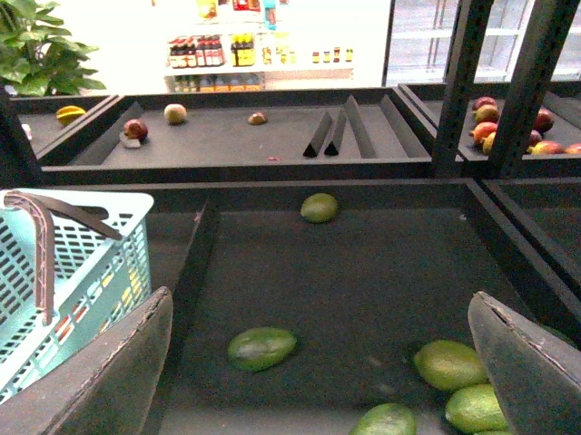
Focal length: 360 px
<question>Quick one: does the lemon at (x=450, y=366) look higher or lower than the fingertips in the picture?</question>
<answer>In the picture, the lemon at (x=450, y=366) appears lower than the fingertips.</answer>
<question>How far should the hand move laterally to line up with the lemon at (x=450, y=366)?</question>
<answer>Best guess: 196mm to the right.</answer>
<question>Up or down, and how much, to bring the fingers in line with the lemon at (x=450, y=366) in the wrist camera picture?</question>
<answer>Looks like 321mm down.</answer>
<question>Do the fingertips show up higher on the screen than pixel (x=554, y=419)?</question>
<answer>Yes.</answer>
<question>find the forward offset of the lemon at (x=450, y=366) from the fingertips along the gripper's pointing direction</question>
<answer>Approx. 230mm.</answer>
